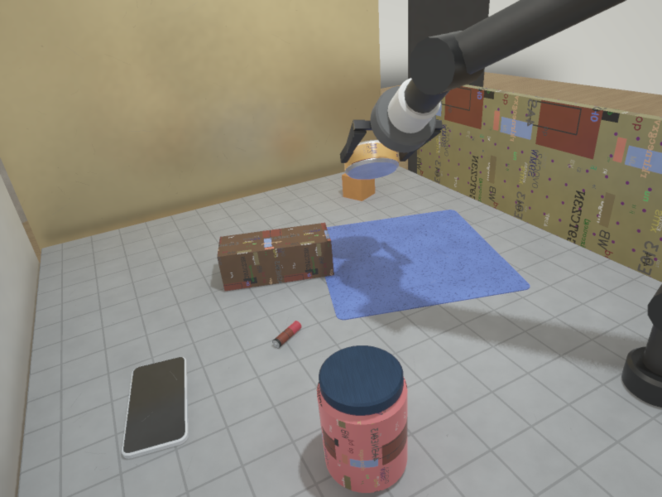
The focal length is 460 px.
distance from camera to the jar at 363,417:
0.406 m
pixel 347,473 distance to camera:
0.444 m
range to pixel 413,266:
0.816 m
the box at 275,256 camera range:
0.775 m
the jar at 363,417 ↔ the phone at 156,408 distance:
0.291 m
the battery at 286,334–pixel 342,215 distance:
0.425 m
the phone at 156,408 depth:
0.564 m
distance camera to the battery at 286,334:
0.662 m
